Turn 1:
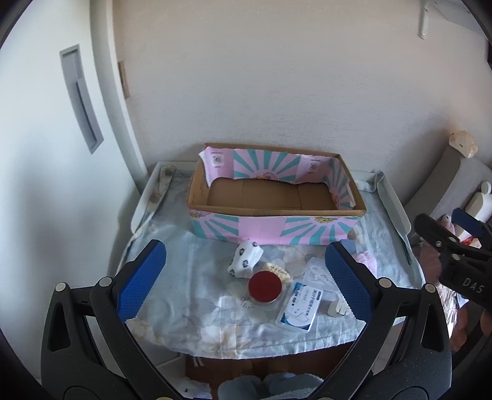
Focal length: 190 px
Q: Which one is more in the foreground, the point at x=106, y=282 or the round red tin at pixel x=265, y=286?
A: the point at x=106, y=282
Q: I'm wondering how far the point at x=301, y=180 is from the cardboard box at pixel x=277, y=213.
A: 18.7 cm
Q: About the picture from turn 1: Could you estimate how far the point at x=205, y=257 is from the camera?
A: 31.9 cm
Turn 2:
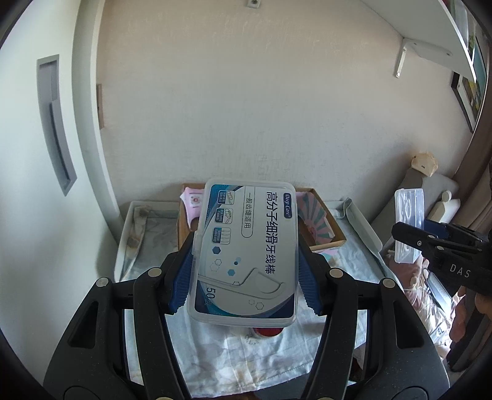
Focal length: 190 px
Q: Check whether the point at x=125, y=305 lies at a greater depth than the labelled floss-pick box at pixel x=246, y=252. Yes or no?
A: no
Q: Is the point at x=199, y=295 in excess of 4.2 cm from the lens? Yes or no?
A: yes
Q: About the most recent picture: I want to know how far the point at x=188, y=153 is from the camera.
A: 32.4 cm
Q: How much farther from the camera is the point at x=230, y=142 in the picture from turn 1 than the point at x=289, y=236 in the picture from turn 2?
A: 28.0 cm
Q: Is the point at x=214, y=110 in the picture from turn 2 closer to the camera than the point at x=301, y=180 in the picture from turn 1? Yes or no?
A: yes
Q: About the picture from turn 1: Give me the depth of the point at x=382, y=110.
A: 28.6 cm
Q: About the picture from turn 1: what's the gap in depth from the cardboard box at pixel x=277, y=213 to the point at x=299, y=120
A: 5.7 cm
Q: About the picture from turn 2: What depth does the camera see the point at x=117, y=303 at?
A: 6.3 cm
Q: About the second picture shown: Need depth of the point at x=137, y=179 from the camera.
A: 33.6 cm
